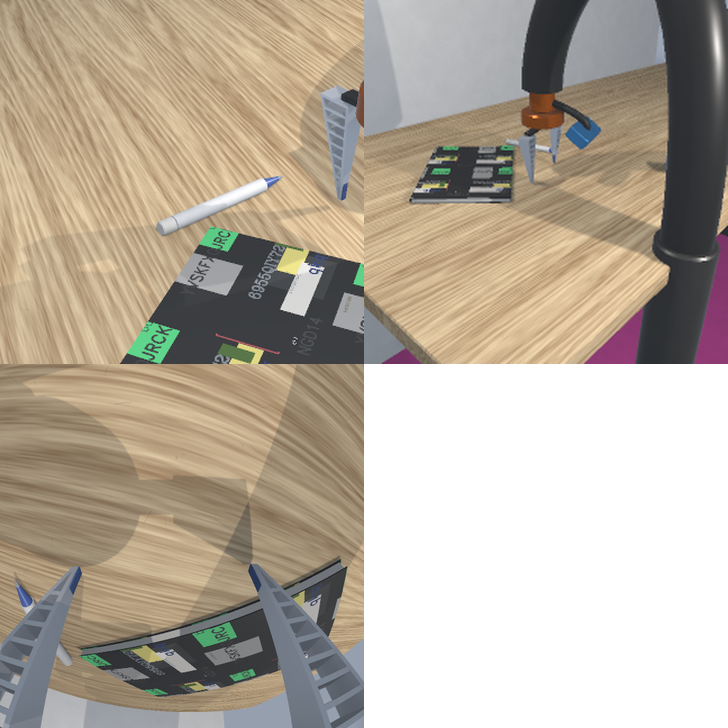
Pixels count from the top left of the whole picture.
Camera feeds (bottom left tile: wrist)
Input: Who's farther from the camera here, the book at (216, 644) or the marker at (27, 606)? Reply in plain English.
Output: In this photo, of the book at (216, 644) and the marker at (27, 606), the more distant one is the book.
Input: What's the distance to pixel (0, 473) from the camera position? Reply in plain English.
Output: From the viewpoint of this photo, pixel (0, 473) is 72 millimeters away.
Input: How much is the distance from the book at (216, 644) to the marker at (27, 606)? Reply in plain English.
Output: Measured in 3D, the distance from the book at (216, 644) to the marker at (27, 606) is 154 millimeters.
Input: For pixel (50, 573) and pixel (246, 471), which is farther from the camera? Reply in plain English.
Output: For pixel (50, 573) versus pixel (246, 471), the deeper object is pixel (50, 573).
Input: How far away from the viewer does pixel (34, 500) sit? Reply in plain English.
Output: Measured from the camera, pixel (34, 500) is 84 millimeters away.
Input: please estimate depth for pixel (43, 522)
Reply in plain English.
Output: Along the camera's viewing axis, pixel (43, 522) is 91 millimeters out.
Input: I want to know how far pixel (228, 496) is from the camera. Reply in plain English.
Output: In camera coordinates, pixel (228, 496) has a depth of 92 millimeters.
